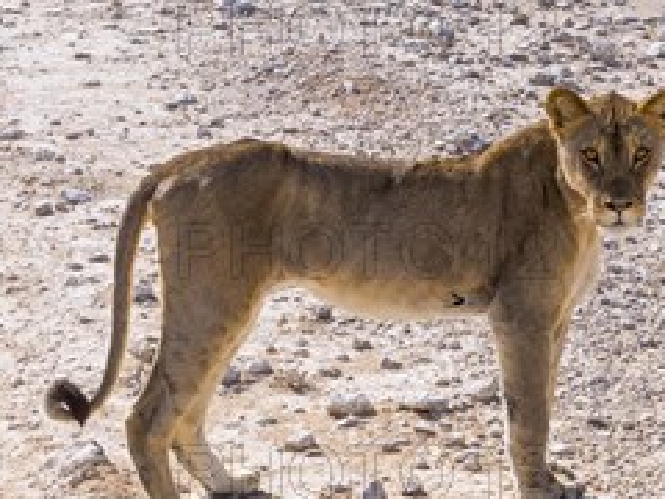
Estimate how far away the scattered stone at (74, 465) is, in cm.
876.6
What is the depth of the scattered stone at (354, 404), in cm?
925.8
